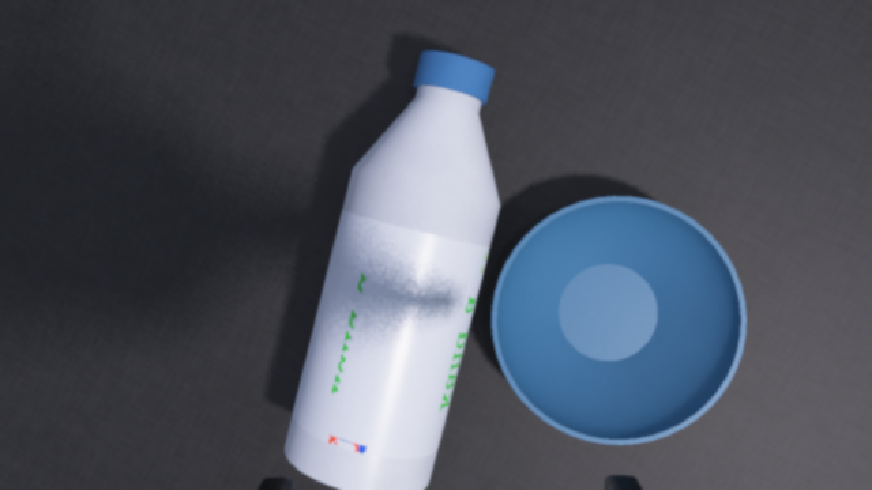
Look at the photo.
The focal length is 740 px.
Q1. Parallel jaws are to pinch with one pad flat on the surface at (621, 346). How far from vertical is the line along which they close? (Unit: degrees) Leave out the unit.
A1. 0

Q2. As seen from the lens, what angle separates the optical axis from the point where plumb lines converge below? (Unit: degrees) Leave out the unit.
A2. 6

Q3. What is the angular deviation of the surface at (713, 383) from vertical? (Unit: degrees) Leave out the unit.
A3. 27

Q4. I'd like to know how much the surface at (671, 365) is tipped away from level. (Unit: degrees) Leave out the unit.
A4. 38

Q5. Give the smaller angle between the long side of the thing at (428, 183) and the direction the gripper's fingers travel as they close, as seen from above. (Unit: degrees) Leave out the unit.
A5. 75

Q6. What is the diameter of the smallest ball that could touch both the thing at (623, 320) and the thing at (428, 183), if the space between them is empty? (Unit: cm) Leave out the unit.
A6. 0.7

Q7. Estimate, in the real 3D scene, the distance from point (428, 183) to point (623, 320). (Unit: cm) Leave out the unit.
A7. 11.2

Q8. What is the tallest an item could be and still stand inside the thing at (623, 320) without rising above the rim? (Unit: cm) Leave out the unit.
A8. 2.6

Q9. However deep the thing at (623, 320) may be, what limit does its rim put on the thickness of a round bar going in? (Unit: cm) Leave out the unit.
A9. 9.5

